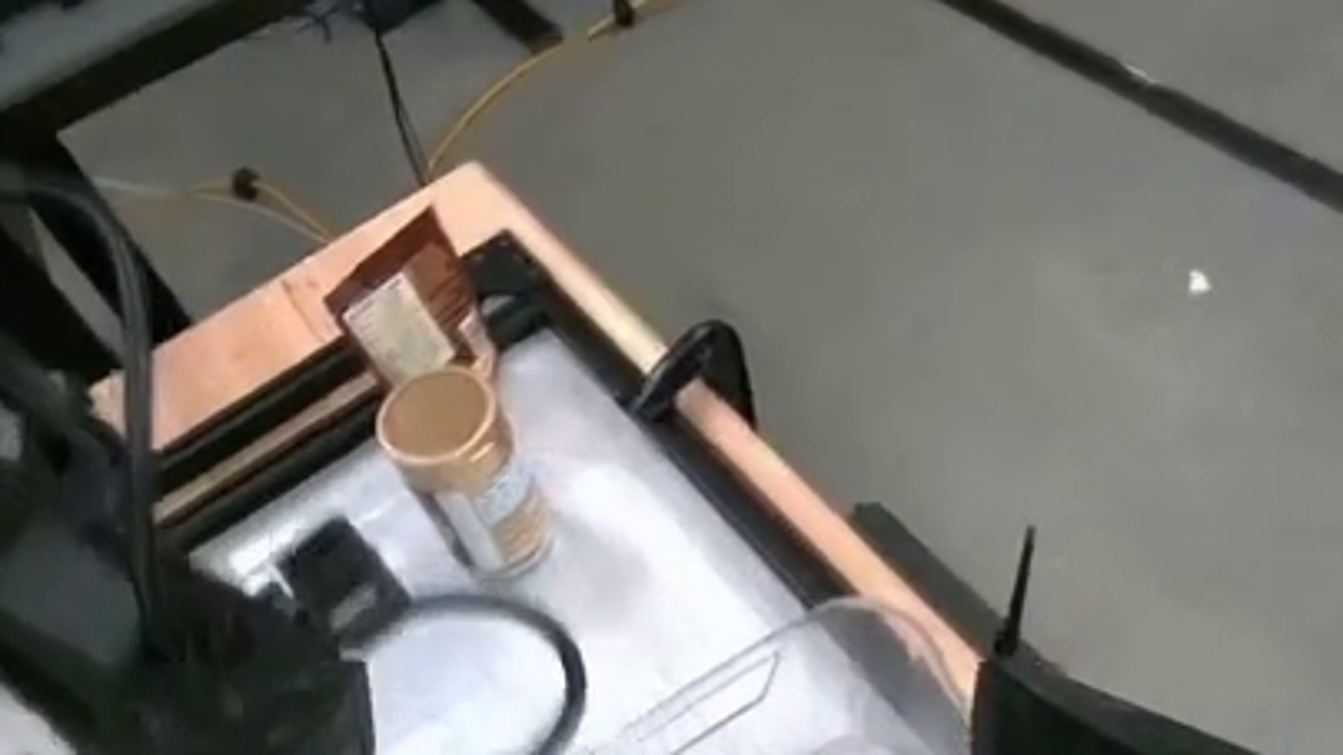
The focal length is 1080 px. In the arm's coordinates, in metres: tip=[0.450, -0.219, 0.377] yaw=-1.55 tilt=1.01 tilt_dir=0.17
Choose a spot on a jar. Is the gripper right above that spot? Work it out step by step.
Jar: pixel (453, 460)
Going straight down, the gripper lands: below the picture
Offset right in the picture ≈ -0.131 m
Offset up in the picture ≈ 0.270 m
Picture right, in the arm's axes = (cos(yaw), sin(yaw)) = (cos(-1.55), sin(-1.55)) = (0.021, -1.000)
Picture up, in the arm's axes = (-sin(yaw), cos(yaw)) = (1.000, 0.021)
Move = offset right × picture right + offset up × picture up = -0.131 × (0.021, -1.000) + 0.270 × (1.000, 0.021) = (0.267, 0.137) m
New position = tip + move = (0.450, -0.219) + (0.267, 0.137) = (0.717, -0.082) m
Distance to move = √(0.267² + 0.137²) = 0.300 m
Lined up (within 0.02 m)? 0.300 ≥ 0.02, so no
